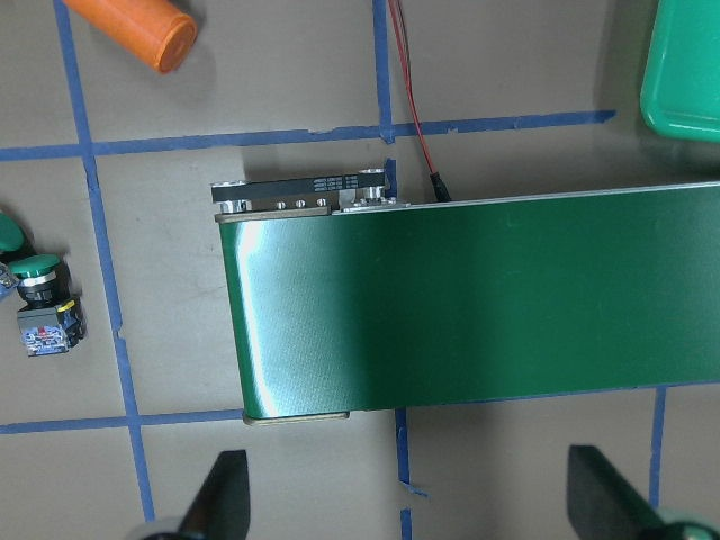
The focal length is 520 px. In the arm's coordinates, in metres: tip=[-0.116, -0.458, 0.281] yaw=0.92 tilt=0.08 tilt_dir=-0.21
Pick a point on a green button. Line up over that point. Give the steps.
Green button: pixel (38, 264)
Where the gripper would land: (371, 296)
Gap right in the picture ≈ -0.257 m
Gap up in the picture ≈ 0.022 m
Picture right, in the arm's axes = (cos(yaw), sin(yaw)) = (cos(0.92), sin(0.92)) = (0.606, 0.796)
Picture up, in the arm's axes = (-sin(yaw), cos(yaw)) = (-0.796, 0.606)
Move = gap right × picture right + gap up × picture up = -0.257 × (0.606, 0.796) + 0.022 × (-0.796, 0.606) = (-0.173, -0.191) m
Target = tip + move = (-0.116, -0.458) + (-0.173, -0.191) = (-0.289, -0.649) m
Length of the move = √((-0.173)² + (-0.191)²) = 0.258 m
Lined up before the move (within 0.02 m)? 0.258 ≥ 0.02, so no
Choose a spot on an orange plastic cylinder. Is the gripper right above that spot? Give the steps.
Orange plastic cylinder: pixel (151, 28)
Where the gripper would land: (371, 296)
Gap right in the picture ≈ -0.145 m
Gap up in the picture ≈ 0.187 m
Picture right, in the arm's axes = (cos(yaw), sin(yaw)) = (cos(0.92), sin(0.92)) = (0.606, 0.796)
Picture up, in the arm's axes = (-sin(yaw), cos(yaw)) = (-0.796, 0.606)
Move = gap right × picture right + gap up × picture up = -0.145 × (0.606, 0.796) + 0.187 × (-0.796, 0.606) = (-0.237, -0.002) m
Target = tip + move = (-0.116, -0.458) + (-0.237, -0.002) = (-0.353, -0.460) m
Length of the move = √((-0.237)² + (-0.002)²) = 0.237 m
Lined up (within 0.02 m)? 0.237 ≥ 0.02, so no
